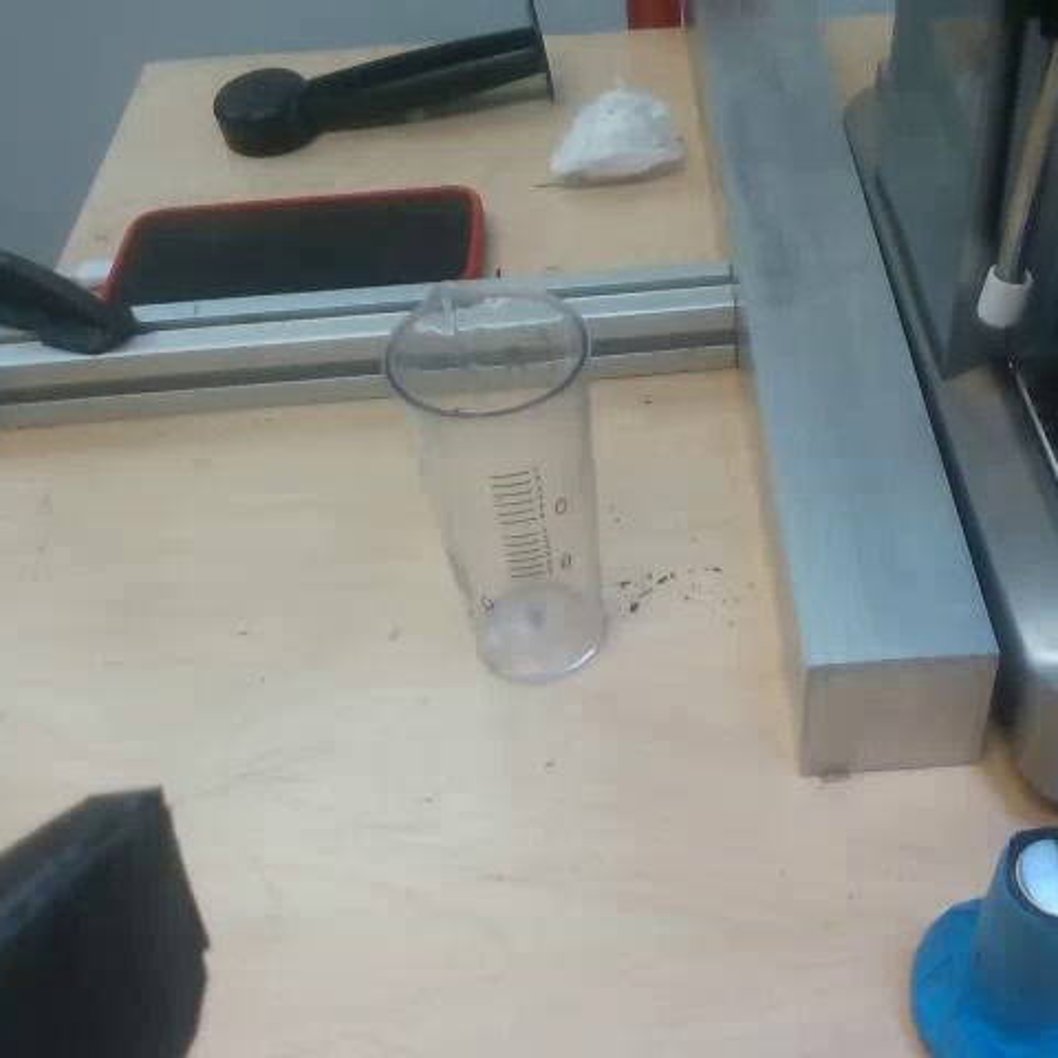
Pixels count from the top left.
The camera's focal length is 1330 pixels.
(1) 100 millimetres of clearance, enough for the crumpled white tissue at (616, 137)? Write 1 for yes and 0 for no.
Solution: 1
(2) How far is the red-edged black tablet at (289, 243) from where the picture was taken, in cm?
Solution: That's 55.3 centimetres.
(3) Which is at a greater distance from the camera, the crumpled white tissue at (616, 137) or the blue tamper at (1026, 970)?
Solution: The crumpled white tissue is farther.
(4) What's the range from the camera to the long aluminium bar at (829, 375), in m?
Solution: The long aluminium bar at (829, 375) sits about 0.423 metres away.
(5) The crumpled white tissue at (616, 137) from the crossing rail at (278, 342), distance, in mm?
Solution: approx 188 millimetres
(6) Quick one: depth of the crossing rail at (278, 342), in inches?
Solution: That's 19.1 inches.
